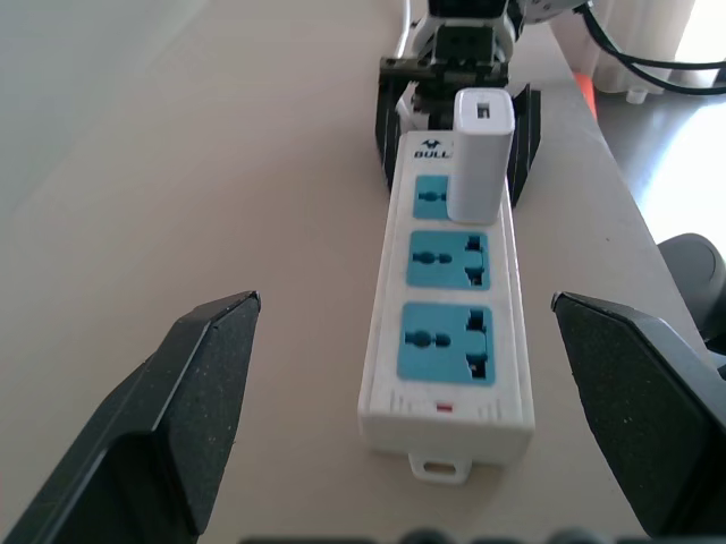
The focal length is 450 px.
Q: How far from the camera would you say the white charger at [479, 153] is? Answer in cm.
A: It's 16.4 centimetres away.
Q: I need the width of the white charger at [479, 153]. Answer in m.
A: I'd put it at 0.020 metres.
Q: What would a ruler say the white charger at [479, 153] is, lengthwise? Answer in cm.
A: Maybe 5.2 centimetres.
